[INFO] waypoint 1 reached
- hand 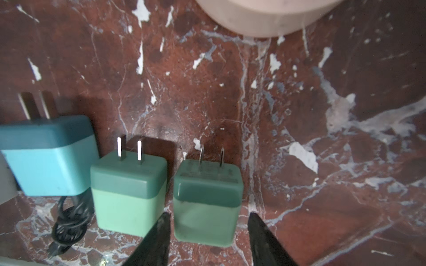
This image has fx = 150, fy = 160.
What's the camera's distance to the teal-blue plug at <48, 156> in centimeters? About 8.6 cm from the camera.
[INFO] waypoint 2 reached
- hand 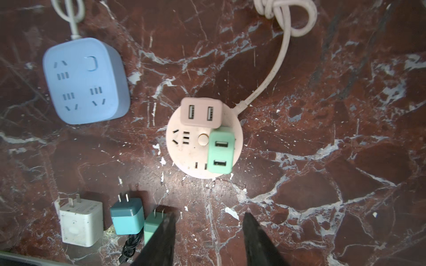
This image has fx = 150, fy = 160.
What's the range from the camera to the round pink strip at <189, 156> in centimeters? Roughly 19.9 cm from the viewpoint.
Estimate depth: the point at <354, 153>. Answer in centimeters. Maybe 20.4 cm.
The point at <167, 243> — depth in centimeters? It's about 7.6 cm away.
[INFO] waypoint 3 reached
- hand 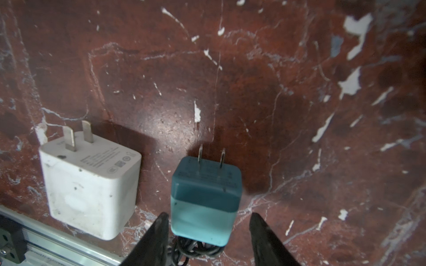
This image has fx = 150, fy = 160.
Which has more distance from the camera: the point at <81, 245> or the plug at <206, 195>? Probably the point at <81, 245>.
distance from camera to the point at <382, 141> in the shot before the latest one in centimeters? Somewhere near 19.8 cm.
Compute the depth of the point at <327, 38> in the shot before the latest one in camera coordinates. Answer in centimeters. About 18.5 cm from the camera.
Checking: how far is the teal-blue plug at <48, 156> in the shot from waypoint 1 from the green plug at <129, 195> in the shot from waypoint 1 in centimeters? About 5.0 cm.
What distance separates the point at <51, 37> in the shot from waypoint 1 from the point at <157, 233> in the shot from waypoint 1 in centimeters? My estimate is 12.9 cm.
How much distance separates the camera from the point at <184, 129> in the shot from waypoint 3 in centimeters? The camera is 10.2 cm from the point at <184, 129> in the shot from waypoint 3.
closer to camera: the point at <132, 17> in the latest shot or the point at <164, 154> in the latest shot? The point at <132, 17> in the latest shot is in front.
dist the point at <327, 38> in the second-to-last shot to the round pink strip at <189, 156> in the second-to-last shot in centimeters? About 22.2 cm apart.
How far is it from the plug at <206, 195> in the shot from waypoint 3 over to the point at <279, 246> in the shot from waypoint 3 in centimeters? It's about 3.9 cm.
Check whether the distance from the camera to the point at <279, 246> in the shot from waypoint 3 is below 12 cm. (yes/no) yes
